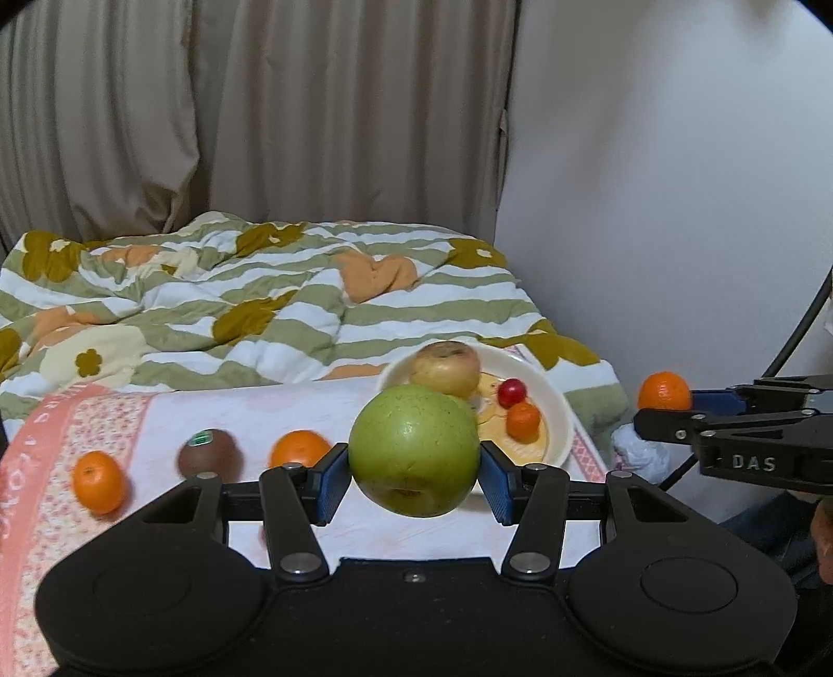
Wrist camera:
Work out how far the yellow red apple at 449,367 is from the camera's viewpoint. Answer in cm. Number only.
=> 37
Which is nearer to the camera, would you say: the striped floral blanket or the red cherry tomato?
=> red cherry tomato
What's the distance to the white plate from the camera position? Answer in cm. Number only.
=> 40
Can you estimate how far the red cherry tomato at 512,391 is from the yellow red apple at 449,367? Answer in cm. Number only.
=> 8
